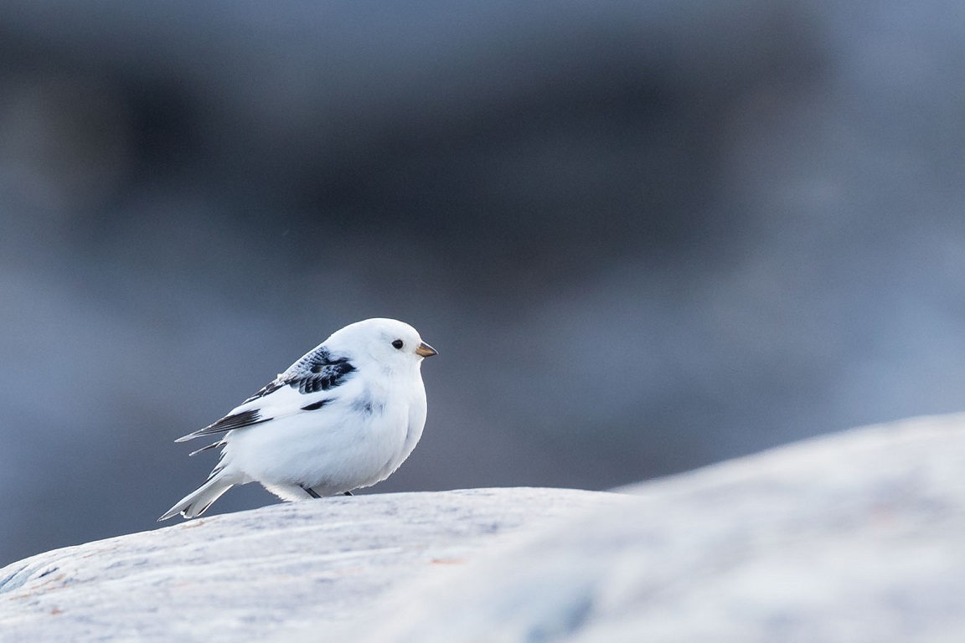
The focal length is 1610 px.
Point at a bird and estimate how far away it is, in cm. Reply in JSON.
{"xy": [322, 420], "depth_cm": 72.9}
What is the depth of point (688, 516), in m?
0.453
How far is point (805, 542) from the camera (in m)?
0.437
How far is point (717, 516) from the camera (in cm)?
45.1
